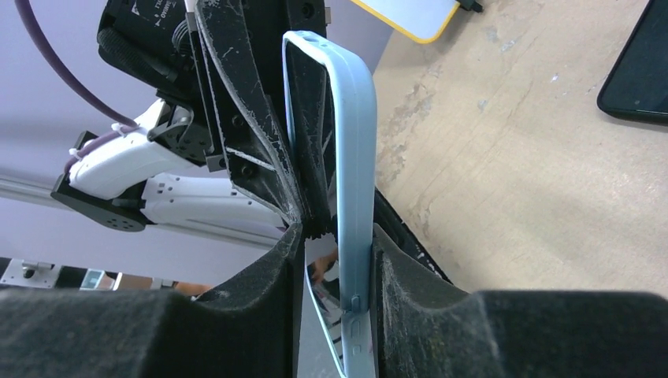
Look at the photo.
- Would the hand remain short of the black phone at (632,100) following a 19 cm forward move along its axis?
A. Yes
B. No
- B.
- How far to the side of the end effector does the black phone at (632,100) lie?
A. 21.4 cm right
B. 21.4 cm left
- A.
